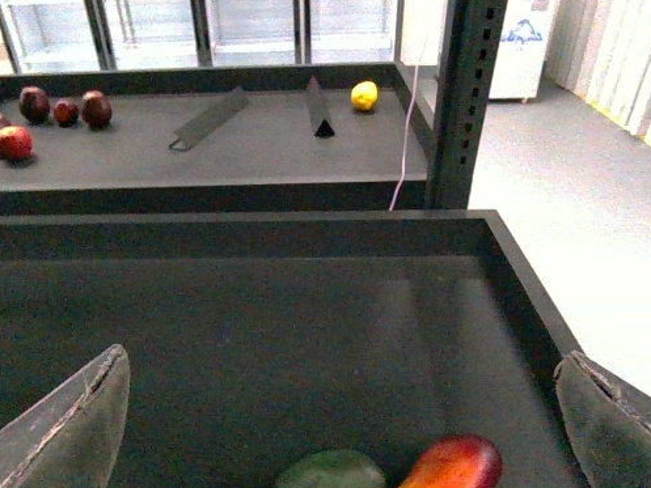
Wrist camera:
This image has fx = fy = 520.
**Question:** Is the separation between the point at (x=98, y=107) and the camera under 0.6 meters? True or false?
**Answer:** false

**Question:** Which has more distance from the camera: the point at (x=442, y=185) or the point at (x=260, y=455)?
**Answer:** the point at (x=442, y=185)

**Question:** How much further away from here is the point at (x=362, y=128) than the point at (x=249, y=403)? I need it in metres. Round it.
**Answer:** 0.71 meters

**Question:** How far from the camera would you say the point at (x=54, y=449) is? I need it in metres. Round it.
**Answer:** 0.07 meters

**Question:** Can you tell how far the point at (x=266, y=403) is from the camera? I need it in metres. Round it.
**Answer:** 0.59 meters

